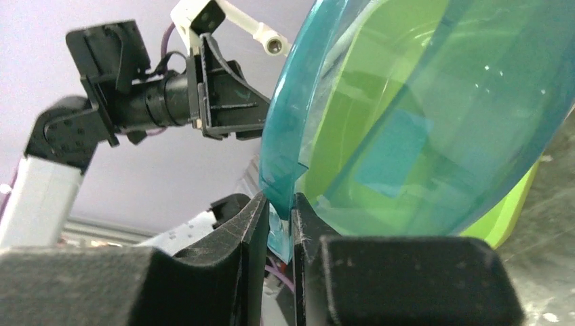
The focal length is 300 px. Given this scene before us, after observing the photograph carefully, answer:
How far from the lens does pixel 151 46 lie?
1.866ft

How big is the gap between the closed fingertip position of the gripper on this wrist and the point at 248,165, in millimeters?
636

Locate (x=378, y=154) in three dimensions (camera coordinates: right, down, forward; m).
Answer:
(0.040, -0.003, 0.137)

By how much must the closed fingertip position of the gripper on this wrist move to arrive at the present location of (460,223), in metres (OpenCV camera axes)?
(0.093, 0.013, 0.003)

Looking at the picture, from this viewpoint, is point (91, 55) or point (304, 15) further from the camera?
point (304, 15)

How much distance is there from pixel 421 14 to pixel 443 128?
50 millimetres

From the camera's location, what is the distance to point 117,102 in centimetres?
33.1

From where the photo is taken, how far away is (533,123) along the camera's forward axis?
13.8 centimetres

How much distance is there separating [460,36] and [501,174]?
7.2 centimetres

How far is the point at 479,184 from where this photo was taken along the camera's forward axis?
5.67 inches

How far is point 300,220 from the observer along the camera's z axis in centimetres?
10.3

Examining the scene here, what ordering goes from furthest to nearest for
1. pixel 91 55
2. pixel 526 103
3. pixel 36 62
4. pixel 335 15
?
pixel 36 62
pixel 91 55
pixel 526 103
pixel 335 15

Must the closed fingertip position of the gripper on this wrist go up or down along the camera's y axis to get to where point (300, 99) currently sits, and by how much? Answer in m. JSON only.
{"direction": "up", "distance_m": 0.042}

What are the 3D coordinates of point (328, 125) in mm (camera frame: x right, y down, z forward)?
(16, -16, 130)

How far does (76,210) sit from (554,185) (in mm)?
819

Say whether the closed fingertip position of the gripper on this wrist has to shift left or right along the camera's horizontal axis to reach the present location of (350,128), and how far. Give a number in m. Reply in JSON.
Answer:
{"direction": "right", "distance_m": 0.032}

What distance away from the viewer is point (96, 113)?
1.005 feet

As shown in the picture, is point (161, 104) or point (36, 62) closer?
point (161, 104)

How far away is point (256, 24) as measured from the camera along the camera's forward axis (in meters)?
0.545

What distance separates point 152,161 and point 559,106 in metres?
0.689

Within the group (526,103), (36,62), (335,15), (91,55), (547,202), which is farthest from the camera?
(36,62)

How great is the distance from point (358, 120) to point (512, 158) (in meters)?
0.081

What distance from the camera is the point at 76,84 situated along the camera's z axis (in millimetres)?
554

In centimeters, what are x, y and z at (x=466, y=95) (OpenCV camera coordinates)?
(7.7, -2.9, 13.0)

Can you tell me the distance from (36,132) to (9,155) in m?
0.396

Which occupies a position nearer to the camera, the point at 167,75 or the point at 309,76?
the point at 309,76

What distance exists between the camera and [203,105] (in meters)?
0.293
